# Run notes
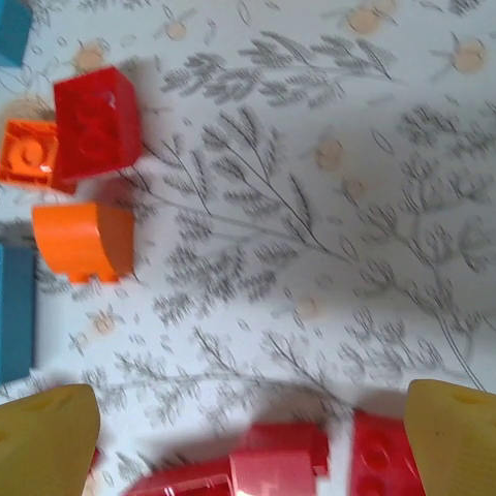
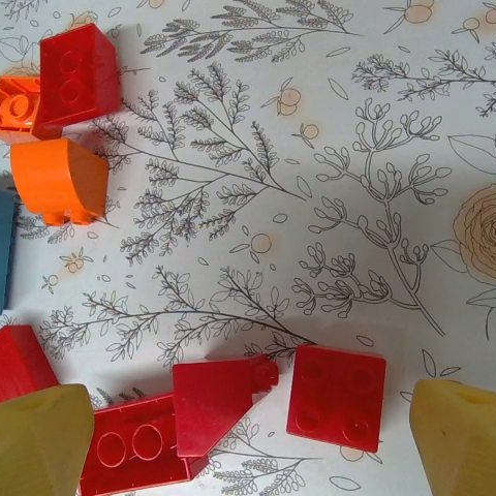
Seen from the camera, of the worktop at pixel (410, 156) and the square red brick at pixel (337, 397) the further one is the worktop.
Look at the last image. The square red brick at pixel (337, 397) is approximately 3.1 centimeters in width.
